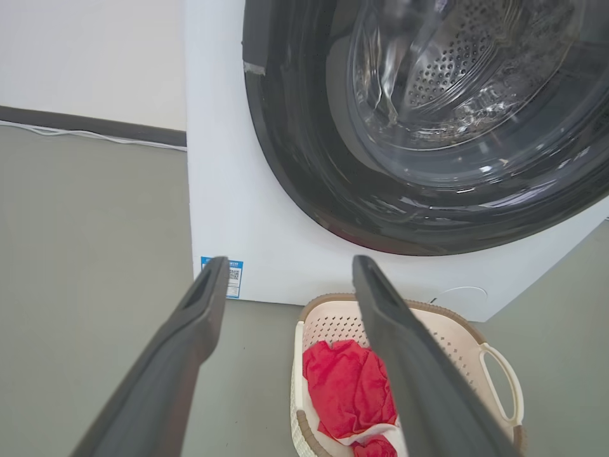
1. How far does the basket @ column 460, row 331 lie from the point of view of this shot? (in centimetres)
52.9 centimetres.
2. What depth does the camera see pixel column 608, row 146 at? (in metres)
Depth: 0.380 metres.
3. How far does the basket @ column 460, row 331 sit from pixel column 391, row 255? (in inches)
I'd say 6.8 inches.
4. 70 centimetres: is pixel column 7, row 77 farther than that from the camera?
Yes
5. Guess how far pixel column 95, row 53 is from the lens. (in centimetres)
About 99.0 centimetres from the camera.
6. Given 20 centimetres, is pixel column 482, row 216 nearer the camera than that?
No
